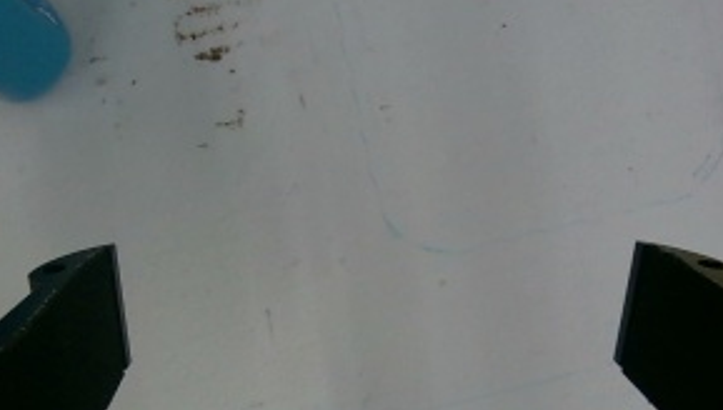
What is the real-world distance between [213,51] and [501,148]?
5.74 inches

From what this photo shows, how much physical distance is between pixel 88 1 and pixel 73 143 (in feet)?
0.222

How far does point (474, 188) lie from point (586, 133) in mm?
62

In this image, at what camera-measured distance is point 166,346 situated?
248 mm

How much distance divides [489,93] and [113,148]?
182mm

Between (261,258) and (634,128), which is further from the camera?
(634,128)

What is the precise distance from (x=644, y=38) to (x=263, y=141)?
19.4 cm

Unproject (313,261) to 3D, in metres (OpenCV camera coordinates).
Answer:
(-0.023, 0.027, 0.258)

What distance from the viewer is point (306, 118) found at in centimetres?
26.0

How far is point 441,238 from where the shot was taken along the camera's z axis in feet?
0.877

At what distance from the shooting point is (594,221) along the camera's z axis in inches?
10.95

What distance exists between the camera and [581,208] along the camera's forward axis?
0.910ft

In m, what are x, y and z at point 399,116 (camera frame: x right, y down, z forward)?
(0.017, -0.042, 0.266)

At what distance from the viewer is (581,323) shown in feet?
0.904

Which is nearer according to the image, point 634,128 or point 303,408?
point 303,408

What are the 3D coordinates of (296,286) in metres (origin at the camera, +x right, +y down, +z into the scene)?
(-0.031, 0.039, 0.257)

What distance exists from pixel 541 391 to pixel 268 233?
155mm

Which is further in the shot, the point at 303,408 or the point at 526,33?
the point at 526,33

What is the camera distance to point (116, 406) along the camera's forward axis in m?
0.243

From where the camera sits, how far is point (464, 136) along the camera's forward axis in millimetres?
270

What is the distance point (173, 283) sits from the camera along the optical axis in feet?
0.817
